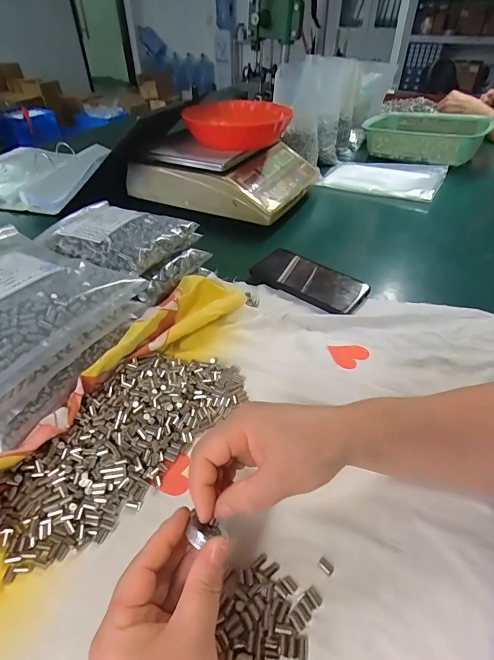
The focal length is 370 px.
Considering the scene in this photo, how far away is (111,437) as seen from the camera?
34.1cm

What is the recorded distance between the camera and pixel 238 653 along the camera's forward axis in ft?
0.745

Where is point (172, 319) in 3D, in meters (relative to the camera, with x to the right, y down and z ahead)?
(-0.089, -0.013, 0.439)

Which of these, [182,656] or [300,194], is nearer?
[182,656]

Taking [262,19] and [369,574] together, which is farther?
[262,19]

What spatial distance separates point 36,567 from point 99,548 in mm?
44

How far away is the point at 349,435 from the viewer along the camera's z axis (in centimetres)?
24.1

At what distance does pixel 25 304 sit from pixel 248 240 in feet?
1.563

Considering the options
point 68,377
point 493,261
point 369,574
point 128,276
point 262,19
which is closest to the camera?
point 369,574

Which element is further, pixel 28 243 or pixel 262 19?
pixel 262 19

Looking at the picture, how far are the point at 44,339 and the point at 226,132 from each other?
531mm

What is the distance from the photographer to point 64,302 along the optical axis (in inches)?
13.45

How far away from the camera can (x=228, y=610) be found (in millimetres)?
243

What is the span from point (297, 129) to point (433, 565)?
825mm

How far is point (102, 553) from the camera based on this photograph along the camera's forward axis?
275 mm

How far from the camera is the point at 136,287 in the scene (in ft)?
1.299

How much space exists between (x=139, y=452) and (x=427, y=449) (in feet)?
0.770

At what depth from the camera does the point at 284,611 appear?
244 mm

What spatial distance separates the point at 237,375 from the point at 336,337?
0.436 ft

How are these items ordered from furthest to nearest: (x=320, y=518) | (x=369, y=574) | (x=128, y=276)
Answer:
(x=128, y=276), (x=320, y=518), (x=369, y=574)

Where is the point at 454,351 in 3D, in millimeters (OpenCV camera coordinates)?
(241, 24, 428)

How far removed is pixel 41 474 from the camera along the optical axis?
312 millimetres

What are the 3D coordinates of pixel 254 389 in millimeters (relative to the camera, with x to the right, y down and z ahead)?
(8, 63, 391)
